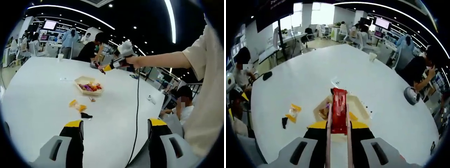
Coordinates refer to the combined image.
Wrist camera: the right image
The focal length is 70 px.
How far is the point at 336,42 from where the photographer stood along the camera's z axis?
315.4 cm

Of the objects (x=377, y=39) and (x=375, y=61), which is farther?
(x=377, y=39)

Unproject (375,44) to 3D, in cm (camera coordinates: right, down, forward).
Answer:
(133.7, -153.0, 218.2)

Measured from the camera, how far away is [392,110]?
1.058 feet

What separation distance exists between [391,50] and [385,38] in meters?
4.273

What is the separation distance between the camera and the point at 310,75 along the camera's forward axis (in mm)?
416

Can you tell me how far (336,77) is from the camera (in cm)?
43.0

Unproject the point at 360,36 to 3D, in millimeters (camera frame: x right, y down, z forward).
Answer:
(493, -1155, 1352)

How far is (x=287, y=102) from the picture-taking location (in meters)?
0.285

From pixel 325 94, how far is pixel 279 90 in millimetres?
278

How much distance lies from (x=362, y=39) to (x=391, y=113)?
65.73 inches

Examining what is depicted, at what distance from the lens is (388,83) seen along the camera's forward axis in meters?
0.464

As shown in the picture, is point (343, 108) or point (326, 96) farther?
point (326, 96)

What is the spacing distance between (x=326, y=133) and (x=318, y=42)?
3.746 meters

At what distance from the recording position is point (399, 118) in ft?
0.941

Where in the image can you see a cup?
(372, 57)

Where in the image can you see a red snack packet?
(339, 108)

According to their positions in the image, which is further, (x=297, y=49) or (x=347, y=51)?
(x=297, y=49)

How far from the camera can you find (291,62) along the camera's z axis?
497mm

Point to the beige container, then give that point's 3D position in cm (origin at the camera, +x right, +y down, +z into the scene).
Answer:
(360,104), at (9.2, 7.8, 29.9)
